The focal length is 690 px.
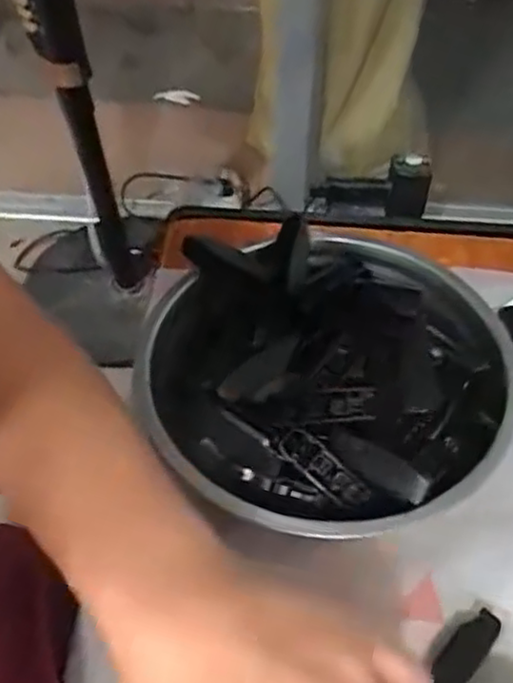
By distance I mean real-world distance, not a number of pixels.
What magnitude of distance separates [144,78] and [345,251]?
5.160 feet

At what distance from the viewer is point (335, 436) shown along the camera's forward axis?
329mm

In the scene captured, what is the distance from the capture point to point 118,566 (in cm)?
24.4

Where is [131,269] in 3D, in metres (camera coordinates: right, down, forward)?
(-0.222, -0.129, 1.293)

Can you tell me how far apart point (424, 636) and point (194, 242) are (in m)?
0.248

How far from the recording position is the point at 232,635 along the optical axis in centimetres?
22.1

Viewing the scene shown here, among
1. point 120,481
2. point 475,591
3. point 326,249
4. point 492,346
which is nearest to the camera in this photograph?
point 120,481

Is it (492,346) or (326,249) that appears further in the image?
(326,249)

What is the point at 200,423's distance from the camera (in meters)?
0.356

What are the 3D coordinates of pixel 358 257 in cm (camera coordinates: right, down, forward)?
(6.4, -5.2, 43.2)

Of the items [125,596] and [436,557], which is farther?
[436,557]

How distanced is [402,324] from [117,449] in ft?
0.592

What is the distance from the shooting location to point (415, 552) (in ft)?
1.138

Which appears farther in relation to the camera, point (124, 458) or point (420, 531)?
point (420, 531)

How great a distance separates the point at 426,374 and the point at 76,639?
0.213 meters

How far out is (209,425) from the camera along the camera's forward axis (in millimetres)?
354

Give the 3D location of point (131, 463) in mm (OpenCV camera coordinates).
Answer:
(-48, 48, 275)

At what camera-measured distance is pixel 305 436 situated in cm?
33.9

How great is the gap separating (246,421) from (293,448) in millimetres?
27

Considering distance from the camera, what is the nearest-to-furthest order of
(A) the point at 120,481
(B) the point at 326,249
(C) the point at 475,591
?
(A) the point at 120,481
(C) the point at 475,591
(B) the point at 326,249

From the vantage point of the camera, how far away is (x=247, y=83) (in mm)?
1634

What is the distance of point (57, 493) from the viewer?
264mm

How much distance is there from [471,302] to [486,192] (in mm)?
1400
